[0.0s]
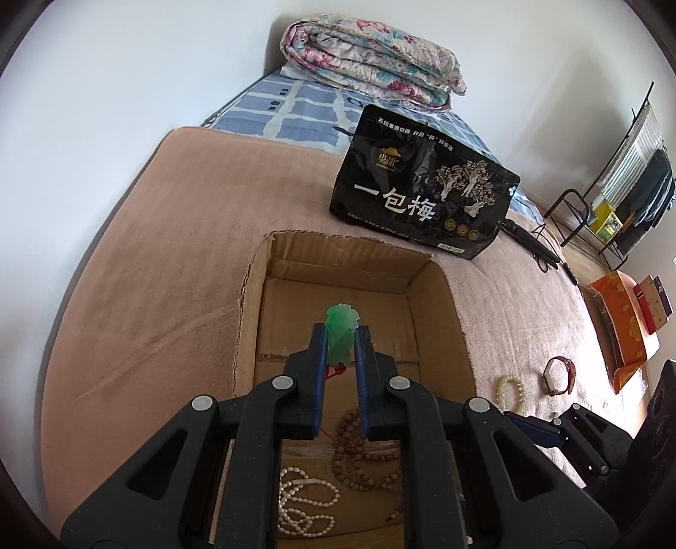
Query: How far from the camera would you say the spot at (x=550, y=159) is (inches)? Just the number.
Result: 56.0
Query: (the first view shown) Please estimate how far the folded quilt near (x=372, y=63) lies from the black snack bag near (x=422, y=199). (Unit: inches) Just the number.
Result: 31.7
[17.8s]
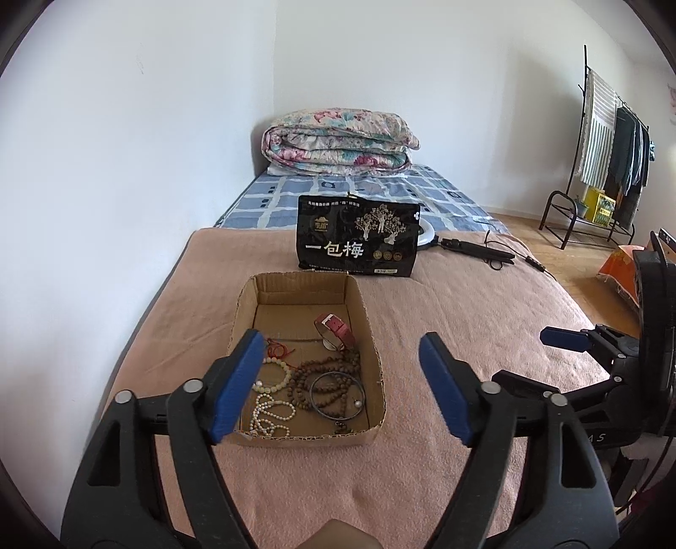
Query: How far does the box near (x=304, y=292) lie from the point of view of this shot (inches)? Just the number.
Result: 17.0
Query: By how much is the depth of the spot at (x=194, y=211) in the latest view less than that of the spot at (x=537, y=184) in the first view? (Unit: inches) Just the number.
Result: 39.9
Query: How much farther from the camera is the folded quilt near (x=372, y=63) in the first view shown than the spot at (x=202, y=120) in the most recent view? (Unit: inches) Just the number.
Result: 7.3
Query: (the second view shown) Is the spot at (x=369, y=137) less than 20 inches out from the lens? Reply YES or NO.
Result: NO
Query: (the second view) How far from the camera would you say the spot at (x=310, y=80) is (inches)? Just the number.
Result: 51.4
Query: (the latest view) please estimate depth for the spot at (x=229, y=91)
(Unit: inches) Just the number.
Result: 27.4
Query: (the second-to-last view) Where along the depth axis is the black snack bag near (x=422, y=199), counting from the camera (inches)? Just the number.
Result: 12.2
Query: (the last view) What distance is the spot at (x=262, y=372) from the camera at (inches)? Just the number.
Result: 12.6
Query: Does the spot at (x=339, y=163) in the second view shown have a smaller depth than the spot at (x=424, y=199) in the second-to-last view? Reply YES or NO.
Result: NO
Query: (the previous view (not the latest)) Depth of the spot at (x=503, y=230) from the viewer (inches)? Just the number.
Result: 18.5
